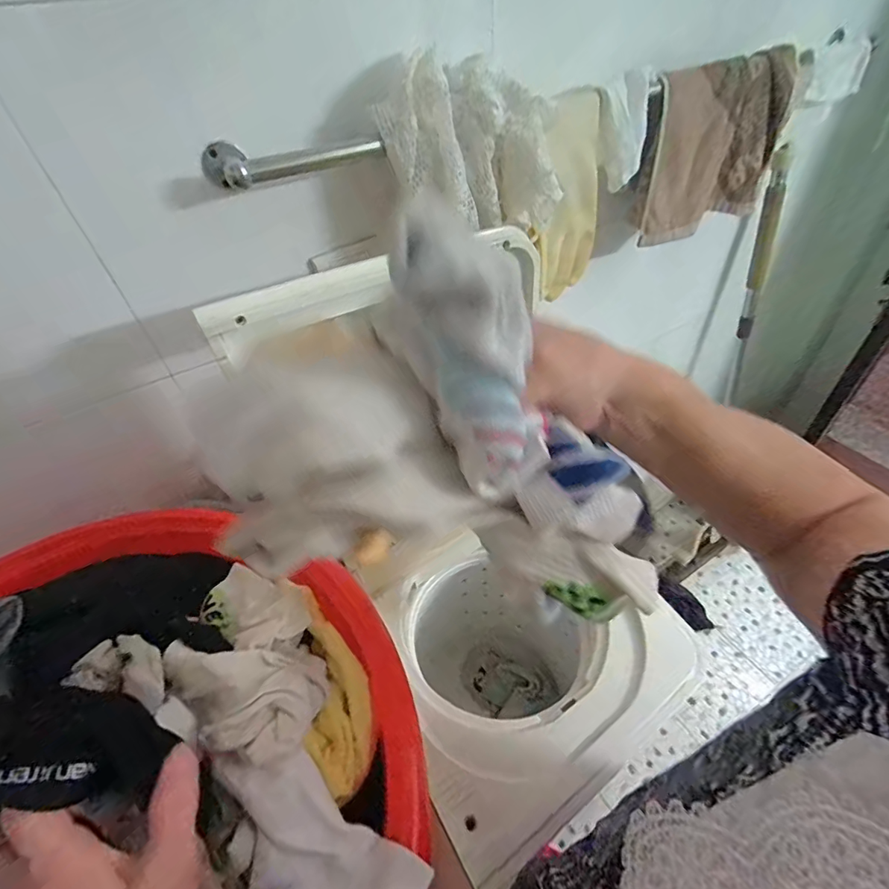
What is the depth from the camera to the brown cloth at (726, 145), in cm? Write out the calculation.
Edges: (794, 46), (640, 245)
True span across the line of sight ≈ 36.5 cm
Apparent span = √((794 - 640)² + (245 - 46)²) = 252 px
Focal length ≈ 450 px
Depth = focal length × true span / apparent span = 450 × 36.5 / 252 = 65.2 cm
